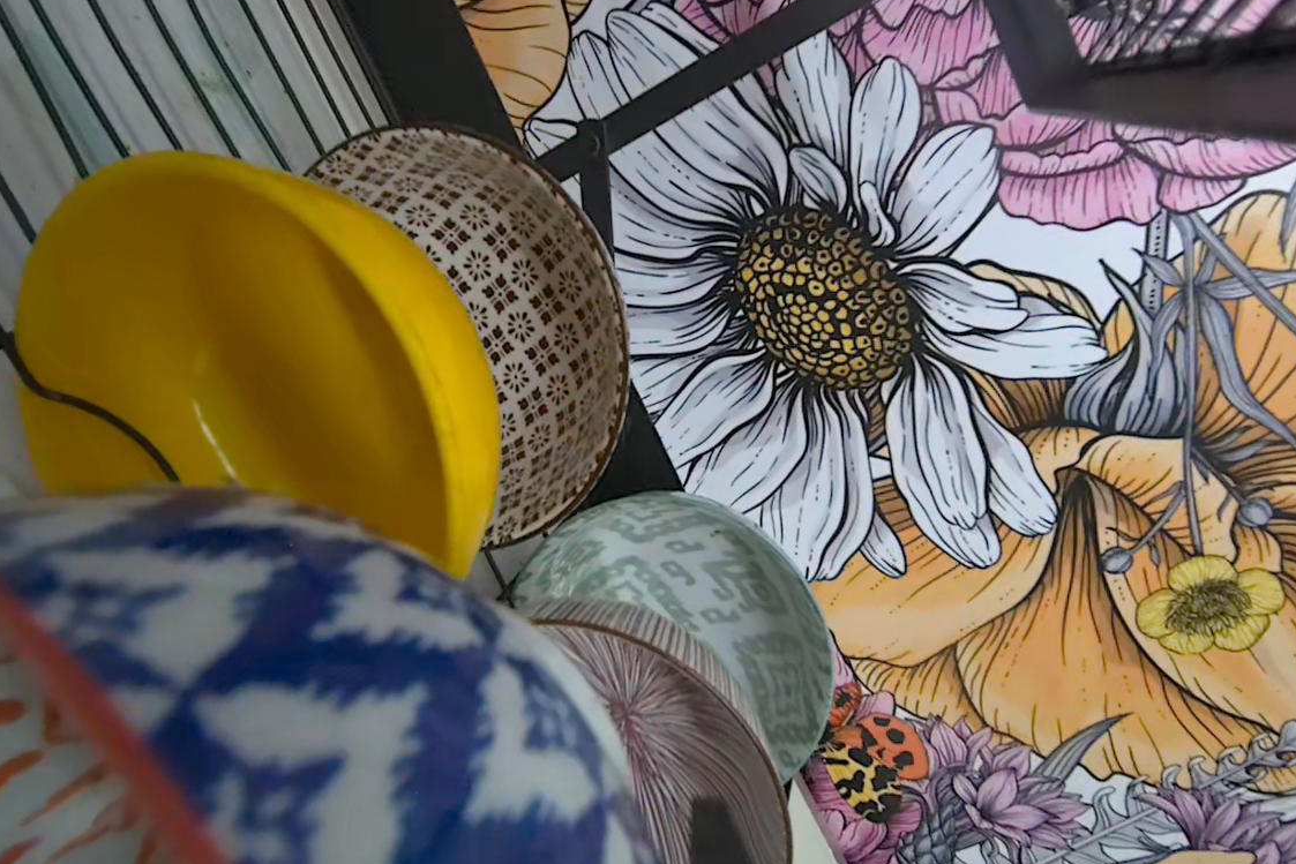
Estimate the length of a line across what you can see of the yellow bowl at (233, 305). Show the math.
True size ≈ 10.1 cm
Edges: (29, 257), (498, 418)
Apparent size = √((498 - 29)² + (418 - 257)²) = 496 px
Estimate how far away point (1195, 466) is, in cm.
38.6
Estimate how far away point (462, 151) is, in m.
0.204
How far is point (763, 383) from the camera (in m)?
0.439
